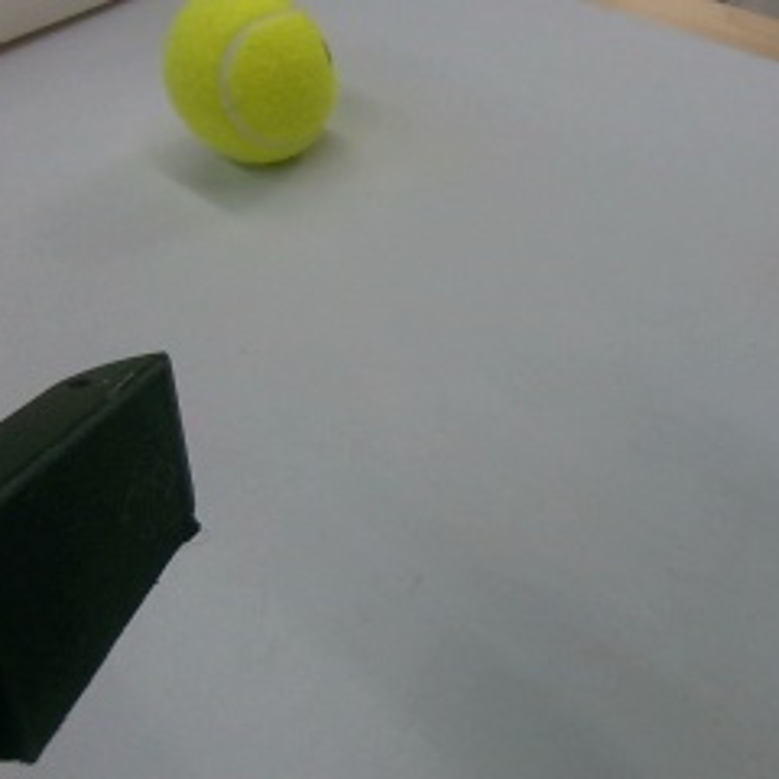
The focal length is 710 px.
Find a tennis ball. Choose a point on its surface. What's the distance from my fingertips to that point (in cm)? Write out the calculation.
Where the fingertips would meet: at (538, 430), depth ≈ 11.2 cm
Tennis ball: at (248, 56), depth ≈ 25.7 cm
Forward = object depth - fingertip depth = 25.7 - 11.2 = 14.5 cm
Right of the fingertips ≈ -9.4 cm
Down from the fingertips ≈ -12.8 cm
Distance = √(forward² + right² + down²) = √(14.5² + (-9.4)² + (-12.8)²) = 21.5 cm
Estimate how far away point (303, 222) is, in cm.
27.9
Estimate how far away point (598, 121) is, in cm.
32.7
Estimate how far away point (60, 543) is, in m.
0.066
